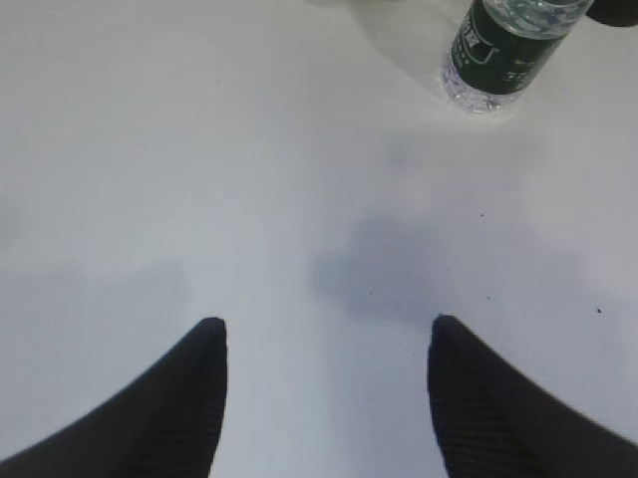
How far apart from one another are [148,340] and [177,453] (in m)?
0.227

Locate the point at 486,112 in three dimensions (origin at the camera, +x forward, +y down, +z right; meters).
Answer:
(0.356, -0.080, 0.121)

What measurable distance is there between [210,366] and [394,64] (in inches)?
12.28

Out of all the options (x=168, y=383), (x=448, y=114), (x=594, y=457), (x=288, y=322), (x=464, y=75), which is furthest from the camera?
(x=448, y=114)

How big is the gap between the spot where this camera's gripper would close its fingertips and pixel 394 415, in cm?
19.2

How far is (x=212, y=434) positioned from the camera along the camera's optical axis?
107mm

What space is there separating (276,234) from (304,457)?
13.3 cm

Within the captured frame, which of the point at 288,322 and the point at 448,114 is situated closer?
the point at 288,322

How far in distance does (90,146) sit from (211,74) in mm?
97

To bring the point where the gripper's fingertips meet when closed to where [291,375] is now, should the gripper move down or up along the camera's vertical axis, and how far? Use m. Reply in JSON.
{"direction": "down", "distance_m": 0.060}

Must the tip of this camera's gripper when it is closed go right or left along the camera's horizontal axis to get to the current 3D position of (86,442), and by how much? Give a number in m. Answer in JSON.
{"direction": "left", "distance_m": 0.035}

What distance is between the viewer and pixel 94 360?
0.290 m

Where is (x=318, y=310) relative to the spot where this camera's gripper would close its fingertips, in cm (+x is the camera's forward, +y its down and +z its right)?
(18.6, 2.3, -0.3)

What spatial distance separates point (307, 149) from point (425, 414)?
0.185 metres

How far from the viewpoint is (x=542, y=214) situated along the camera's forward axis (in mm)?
335

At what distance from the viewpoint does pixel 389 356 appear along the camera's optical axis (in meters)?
0.300

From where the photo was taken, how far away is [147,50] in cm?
35.8

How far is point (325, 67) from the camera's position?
36.2cm

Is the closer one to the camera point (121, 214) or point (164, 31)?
point (121, 214)

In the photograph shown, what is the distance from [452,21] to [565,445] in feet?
1.218

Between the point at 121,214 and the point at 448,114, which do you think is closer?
the point at 121,214

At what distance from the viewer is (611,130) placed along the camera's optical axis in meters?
0.359

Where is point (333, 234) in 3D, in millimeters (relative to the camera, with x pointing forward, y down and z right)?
(322, 8, 9)

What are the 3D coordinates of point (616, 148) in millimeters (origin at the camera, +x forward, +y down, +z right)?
(354, -53, 212)

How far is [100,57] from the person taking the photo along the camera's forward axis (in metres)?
0.353

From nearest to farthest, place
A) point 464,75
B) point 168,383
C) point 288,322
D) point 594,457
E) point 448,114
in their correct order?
1. point 594,457
2. point 168,383
3. point 288,322
4. point 464,75
5. point 448,114

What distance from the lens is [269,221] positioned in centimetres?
32.2
